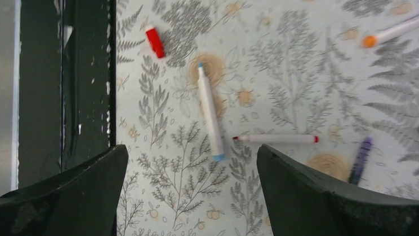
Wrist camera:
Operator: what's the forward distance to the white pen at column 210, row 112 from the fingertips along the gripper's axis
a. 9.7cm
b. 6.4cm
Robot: a
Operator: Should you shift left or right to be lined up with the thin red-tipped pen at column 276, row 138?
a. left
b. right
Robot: b
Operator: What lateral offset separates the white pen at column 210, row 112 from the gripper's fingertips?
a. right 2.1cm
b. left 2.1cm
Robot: a
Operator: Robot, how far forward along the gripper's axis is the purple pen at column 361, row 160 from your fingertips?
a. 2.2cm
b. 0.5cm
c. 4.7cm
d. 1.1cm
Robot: c
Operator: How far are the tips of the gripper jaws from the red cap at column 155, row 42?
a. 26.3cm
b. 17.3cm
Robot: b
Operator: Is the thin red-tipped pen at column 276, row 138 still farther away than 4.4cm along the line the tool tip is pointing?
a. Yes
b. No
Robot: a
